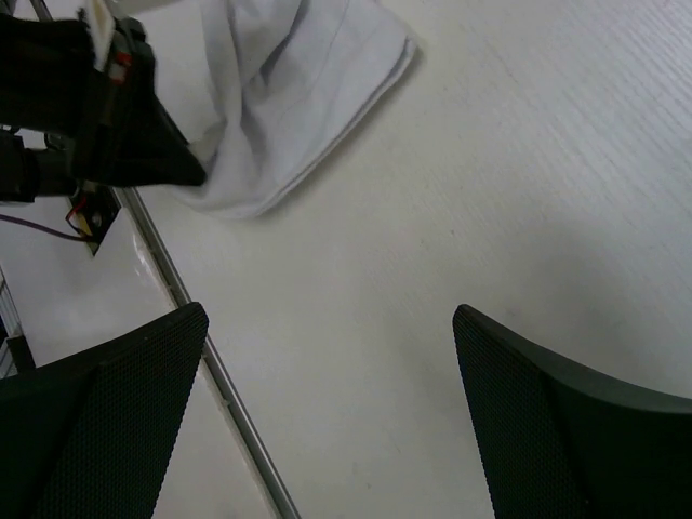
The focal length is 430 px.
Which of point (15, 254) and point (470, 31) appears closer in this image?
point (470, 31)

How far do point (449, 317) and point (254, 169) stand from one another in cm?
20.4

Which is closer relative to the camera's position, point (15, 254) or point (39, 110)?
point (39, 110)

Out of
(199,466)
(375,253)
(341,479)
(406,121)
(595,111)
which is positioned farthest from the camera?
(199,466)

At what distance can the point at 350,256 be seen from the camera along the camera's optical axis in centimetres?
33.8

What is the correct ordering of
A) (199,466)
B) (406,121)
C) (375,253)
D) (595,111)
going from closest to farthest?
(595,111)
(406,121)
(375,253)
(199,466)

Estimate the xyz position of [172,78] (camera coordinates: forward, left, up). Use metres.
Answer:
(0.440, 0.182, 0.197)

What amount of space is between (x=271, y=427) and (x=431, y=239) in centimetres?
26.2

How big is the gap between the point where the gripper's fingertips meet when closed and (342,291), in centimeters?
19.9

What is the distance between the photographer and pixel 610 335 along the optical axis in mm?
240

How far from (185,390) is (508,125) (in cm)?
23.0

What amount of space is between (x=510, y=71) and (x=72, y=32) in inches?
10.45

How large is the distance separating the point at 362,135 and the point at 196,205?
157 millimetres

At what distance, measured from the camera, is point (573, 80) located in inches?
9.17

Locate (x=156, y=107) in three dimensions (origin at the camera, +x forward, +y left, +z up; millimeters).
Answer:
(278, 126, 105)

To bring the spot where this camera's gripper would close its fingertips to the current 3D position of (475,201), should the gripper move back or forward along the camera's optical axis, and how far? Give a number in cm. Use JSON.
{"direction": "forward", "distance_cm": 12.5}

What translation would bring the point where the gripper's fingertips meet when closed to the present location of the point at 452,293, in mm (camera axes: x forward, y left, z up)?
(143, -80, -2)

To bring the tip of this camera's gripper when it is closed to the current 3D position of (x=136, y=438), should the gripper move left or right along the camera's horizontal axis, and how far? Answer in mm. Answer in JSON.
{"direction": "left", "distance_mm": 44}

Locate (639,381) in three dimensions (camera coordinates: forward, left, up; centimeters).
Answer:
(23.4, -16.4, -6.4)

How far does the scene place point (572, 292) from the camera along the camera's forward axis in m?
0.248

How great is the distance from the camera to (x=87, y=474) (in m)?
0.082

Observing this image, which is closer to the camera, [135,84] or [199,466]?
[135,84]

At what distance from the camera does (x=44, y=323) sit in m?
0.755

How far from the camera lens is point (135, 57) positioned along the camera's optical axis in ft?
0.813

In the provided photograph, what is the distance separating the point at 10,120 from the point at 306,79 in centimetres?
20.1

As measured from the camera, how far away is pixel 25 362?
0.814 m

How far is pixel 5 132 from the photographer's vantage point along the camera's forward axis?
0.493 m
